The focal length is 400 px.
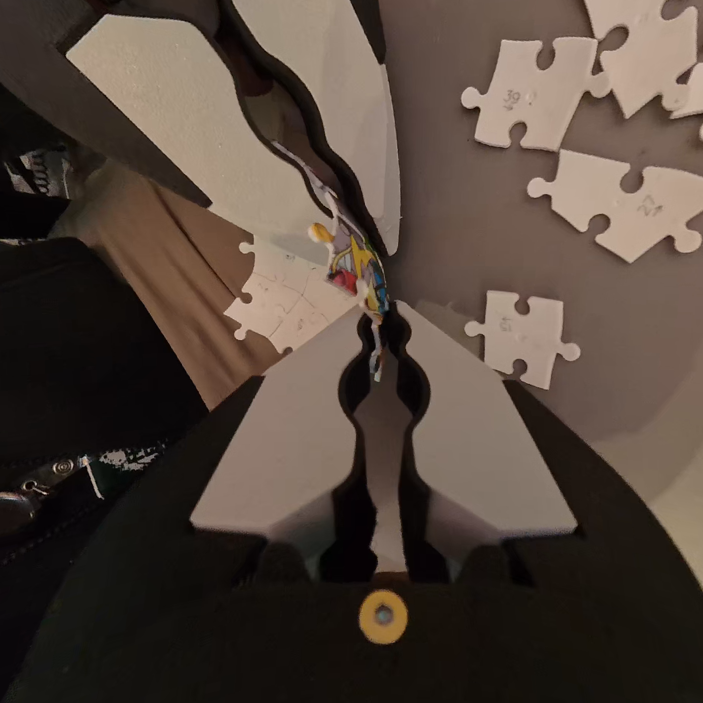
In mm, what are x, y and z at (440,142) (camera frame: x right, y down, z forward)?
(31, -72, 134)

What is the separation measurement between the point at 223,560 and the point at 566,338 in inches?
4.51

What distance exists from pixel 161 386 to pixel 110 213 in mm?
142

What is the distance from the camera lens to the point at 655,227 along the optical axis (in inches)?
3.94

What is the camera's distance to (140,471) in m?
0.266

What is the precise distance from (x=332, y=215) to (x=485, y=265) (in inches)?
2.21

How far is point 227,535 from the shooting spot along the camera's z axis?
6.5 cm

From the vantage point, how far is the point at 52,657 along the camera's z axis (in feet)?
0.174

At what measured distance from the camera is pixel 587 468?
7.1 cm

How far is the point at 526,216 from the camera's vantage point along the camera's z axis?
0.123 m

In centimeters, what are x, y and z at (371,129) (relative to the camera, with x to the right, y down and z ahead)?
(0.6, -6.4, 11.4)

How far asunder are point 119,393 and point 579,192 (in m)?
0.283

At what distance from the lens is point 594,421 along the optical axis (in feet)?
0.414

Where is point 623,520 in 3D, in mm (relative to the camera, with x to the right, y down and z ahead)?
(45, 28, 63)

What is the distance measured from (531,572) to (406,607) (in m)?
0.020

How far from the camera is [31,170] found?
1.021m

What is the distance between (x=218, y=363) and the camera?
0.990ft

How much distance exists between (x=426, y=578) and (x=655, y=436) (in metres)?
0.126
